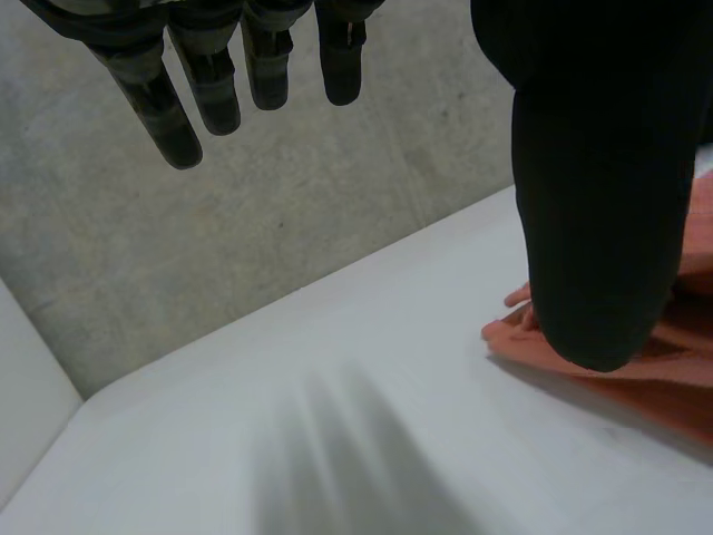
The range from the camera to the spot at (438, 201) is 28.0 inches.
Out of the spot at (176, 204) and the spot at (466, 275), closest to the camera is the spot at (466, 275).
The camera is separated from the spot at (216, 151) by 24.1 inches.
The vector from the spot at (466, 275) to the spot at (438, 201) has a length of 11.3 inches.
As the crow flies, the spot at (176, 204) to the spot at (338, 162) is 9.4 inches.
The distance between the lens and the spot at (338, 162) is 26.0 inches.
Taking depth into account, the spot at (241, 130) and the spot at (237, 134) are 0.3 inches apart.
